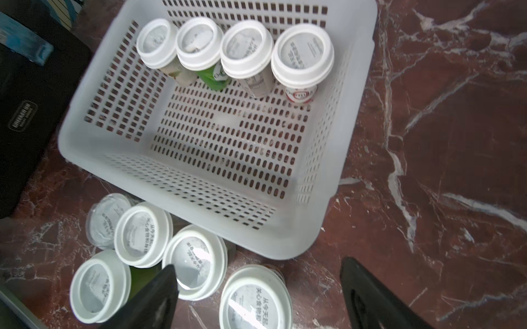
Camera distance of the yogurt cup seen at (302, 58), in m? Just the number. 0.22
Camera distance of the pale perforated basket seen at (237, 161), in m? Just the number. 0.29
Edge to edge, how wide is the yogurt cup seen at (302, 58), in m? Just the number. 0.07
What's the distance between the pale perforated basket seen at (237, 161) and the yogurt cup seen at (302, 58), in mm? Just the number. 158
